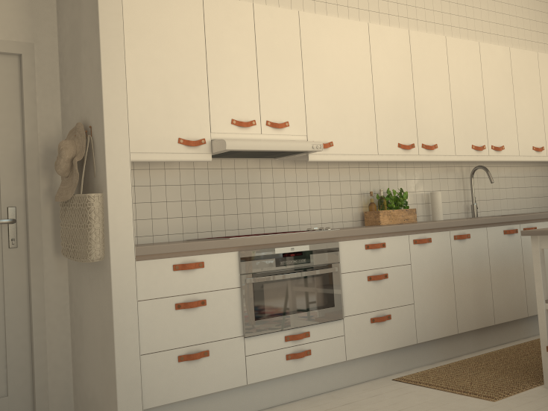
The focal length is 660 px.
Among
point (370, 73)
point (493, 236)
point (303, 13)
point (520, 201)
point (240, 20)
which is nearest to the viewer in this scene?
point (240, 20)

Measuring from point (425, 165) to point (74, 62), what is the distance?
9.49ft

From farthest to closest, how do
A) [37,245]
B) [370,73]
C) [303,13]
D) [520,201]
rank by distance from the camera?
[520,201] > [370,73] > [303,13] > [37,245]

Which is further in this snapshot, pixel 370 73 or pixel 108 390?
pixel 370 73

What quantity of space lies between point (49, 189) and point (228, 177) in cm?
110

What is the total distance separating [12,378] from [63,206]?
35.5 inches

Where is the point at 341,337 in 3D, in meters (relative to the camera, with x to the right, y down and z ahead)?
(0.40, 0.77, 3.88)

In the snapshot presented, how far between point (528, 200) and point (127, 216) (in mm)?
4136

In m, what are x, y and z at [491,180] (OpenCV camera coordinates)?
(1.74, -0.20, 5.22)

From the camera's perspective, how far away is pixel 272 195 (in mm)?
4343

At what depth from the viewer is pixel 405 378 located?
13.2 ft

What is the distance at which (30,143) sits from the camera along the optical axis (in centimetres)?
348

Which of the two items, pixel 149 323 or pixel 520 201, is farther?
pixel 520 201

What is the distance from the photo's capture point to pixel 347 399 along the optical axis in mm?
3699

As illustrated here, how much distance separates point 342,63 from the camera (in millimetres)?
4318

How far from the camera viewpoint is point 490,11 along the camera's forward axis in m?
5.29

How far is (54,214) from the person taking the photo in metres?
3.54

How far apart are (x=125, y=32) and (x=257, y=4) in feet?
2.92

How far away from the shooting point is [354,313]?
395cm

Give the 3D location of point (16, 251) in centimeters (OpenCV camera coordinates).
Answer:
(-131, 23, 345)

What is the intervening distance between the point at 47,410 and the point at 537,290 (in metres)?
2.67

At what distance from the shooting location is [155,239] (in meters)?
3.86
